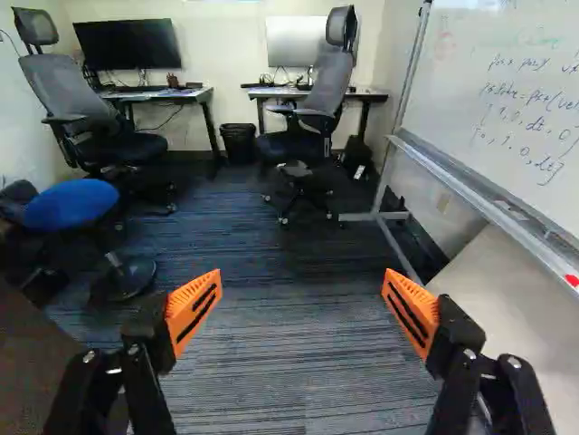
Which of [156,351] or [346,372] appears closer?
[156,351]

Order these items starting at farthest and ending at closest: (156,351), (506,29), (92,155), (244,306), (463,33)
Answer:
(92,155)
(244,306)
(463,33)
(506,29)
(156,351)

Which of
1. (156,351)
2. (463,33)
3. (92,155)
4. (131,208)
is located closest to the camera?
(156,351)

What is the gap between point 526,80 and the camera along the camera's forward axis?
54.2 cm

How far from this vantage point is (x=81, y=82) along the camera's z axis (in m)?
1.409

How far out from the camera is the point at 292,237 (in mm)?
1532

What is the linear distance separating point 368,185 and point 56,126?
7.666 feet

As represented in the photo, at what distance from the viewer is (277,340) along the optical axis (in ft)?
3.253

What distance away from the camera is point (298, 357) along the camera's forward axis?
0.936 meters

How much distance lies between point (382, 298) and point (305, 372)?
0.549 metres

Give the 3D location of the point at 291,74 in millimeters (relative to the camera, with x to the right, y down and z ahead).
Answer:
(-53, -1517, 2144)

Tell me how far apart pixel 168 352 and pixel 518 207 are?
837 mm

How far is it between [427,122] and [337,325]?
3.382 ft

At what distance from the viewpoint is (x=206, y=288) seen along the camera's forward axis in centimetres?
16.3

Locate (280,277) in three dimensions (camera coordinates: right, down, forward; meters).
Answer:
(-0.100, 0.299, 1.264)

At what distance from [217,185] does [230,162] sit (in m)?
0.534

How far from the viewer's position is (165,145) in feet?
5.286

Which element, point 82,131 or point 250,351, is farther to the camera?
point 82,131

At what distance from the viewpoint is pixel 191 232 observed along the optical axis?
156.8 cm

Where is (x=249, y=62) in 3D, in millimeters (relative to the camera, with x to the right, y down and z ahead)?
(-461, -1589, 2069)

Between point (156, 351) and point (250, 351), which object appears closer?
point (156, 351)

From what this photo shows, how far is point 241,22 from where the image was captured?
1.877 m

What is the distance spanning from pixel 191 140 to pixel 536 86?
9.215ft
